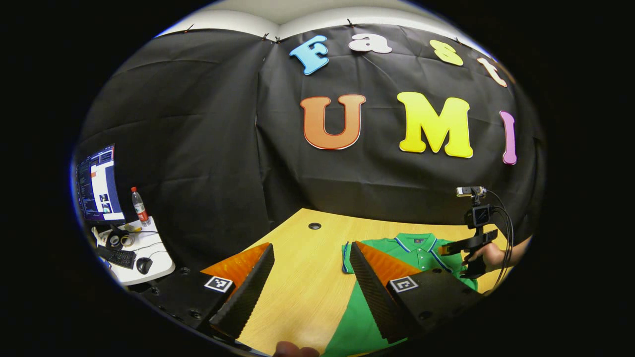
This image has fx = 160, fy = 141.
(1) How much distance separates the camera from pixel column 308, row 174?
A. 73.8 centimeters
B. 37.3 centimeters
Solution: A
(2) Pixel column 397, row 254 or pixel column 226, row 137, which one's closer?
A. pixel column 226, row 137
B. pixel column 397, row 254
Solution: B
(3) i need the depth for pixel column 246, row 172
A. 74.0 centimeters
B. 8.5 centimeters
C. 17.5 centimeters
D. 36.0 centimeters
Solution: A
(4) Taking pixel column 419, row 93 as the closer one, how much farther is pixel column 241, row 211?
A. 64.5 centimeters
B. 140.7 centimeters
C. 307.1 centimeters
D. 29.5 centimeters
Solution: D
(5) Say the depth of pixel column 329, row 131.
A. 137.7 centimeters
B. 32.6 centimeters
C. 67.0 centimeters
Solution: C
(6) Pixel column 329, row 131 to pixel column 241, row 211, how far?
A. 90.9 centimeters
B. 195.0 centimeters
C. 133.1 centimeters
D. 62.0 centimeters
Solution: D
